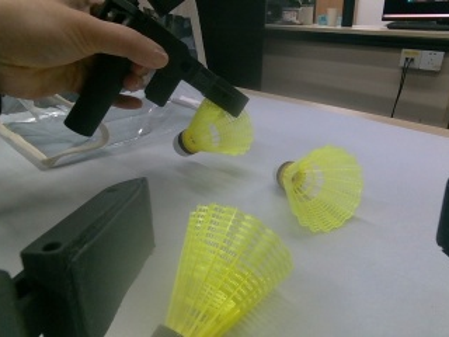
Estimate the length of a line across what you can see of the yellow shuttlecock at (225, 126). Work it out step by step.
True size ~ 6.3 cm
Edge pixels: (189, 124), (253, 129)
Size in the image = sqrt((253 - 189)**2 + (129 - 124)**2) = 64 px
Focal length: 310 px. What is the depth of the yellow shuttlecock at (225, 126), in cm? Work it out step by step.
Distance = focal length * true size / size in the image = 310 * 6.3 / 64 = 30.5 cm
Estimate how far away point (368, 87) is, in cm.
150.0
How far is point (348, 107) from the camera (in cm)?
160.1
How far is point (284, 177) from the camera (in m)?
0.252
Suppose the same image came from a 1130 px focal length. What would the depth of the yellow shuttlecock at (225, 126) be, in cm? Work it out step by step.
Distance = focal length * true size / size in the image = 1130 * 6.3 / 64 = 111.2 cm
